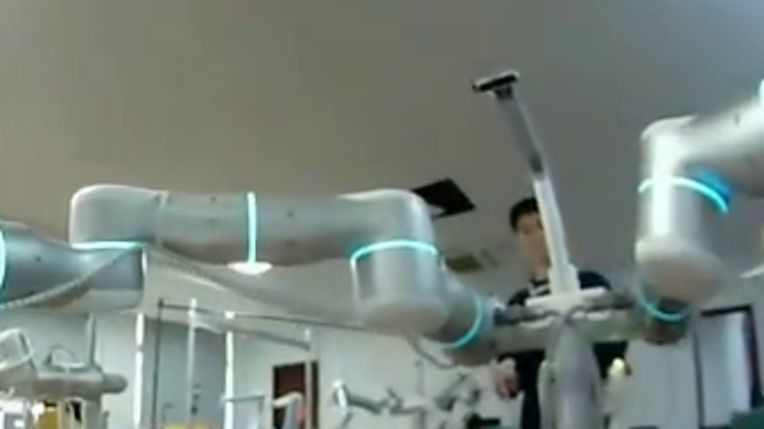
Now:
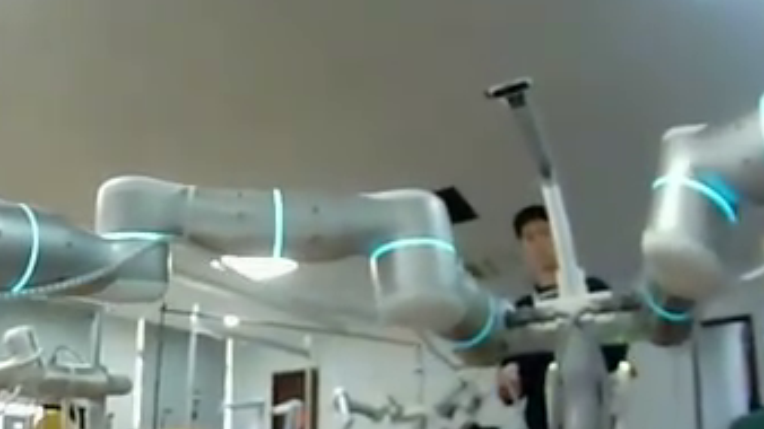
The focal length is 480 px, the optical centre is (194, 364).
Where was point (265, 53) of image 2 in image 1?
[255, 47]
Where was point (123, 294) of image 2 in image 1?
[97, 304]
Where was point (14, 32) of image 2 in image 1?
[2, 33]
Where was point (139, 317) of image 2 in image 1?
[135, 313]
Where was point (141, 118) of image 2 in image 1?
[132, 115]
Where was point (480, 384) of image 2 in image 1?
[478, 378]
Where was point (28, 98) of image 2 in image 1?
[18, 98]
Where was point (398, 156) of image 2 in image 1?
[393, 149]
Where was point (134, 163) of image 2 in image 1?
[127, 160]
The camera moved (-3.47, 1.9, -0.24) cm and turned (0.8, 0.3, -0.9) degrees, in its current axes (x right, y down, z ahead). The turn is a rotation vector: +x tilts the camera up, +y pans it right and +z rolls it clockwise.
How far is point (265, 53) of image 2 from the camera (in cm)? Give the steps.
Same point in image 1: (255, 47)
Lens distortion: too large to triangulate
Depth ≈ 184.0 cm
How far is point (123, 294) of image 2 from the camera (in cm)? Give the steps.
Same point in image 1: (97, 304)
Lens distortion: small
With the camera's turn undone = (97, 304) rotated by (-0.8, -0.3, 0.9) degrees = (95, 309)
Shift in x = 95 - 123 = -28 px
Pixels from centre = 95 - 194 = -99 px
Depth = (focal length * move right - pixels from centre * move ahead) / shift = (480 * (-3.47) - (-99) * (-0.24)) / (-28) = (-1665.6 - 23.76) / (-28) = -1689.36 / (-28) = 60.3 cm
